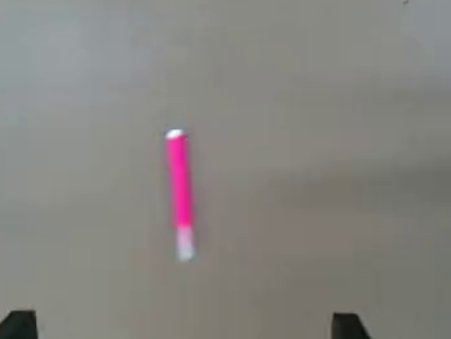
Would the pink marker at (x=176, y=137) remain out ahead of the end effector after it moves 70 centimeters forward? no
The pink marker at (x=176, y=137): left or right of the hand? left
